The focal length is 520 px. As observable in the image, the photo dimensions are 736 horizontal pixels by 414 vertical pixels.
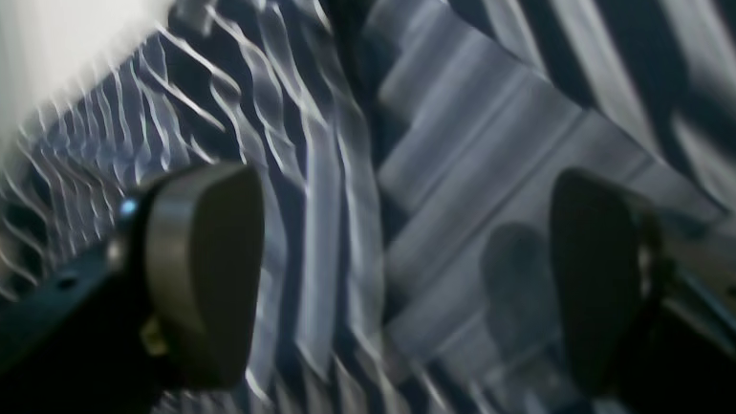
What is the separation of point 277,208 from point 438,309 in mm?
109

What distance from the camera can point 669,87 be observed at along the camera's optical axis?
0.521 feet

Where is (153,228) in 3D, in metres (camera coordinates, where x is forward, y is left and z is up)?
(0.080, 0.032, -0.004)

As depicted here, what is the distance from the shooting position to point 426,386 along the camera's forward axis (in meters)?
0.22

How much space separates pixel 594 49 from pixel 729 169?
57mm

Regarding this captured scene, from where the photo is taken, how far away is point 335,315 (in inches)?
10.16

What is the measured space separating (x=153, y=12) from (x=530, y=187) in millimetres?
289

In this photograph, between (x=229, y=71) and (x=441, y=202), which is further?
(x=229, y=71)

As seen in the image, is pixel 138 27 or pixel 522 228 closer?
pixel 522 228

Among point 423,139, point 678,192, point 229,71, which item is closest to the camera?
point 678,192

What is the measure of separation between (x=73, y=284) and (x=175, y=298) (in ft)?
0.04

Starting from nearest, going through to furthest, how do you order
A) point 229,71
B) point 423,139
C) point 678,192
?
point 678,192 < point 423,139 < point 229,71

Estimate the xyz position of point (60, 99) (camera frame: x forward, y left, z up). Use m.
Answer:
(0.472, 0.261, 0.090)

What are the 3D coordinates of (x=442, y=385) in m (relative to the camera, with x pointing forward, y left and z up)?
(0.219, -0.032, -0.077)

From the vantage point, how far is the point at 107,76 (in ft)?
1.35

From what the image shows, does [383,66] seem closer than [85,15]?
Yes

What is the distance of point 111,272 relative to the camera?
0.07 m

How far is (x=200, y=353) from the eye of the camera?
0.08 metres

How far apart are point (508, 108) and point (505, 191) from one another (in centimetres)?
3.1

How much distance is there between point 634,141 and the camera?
16.6cm

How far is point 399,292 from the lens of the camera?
0.23 metres

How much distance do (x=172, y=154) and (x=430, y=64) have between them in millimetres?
205

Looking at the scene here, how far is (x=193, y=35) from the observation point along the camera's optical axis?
12.94 inches
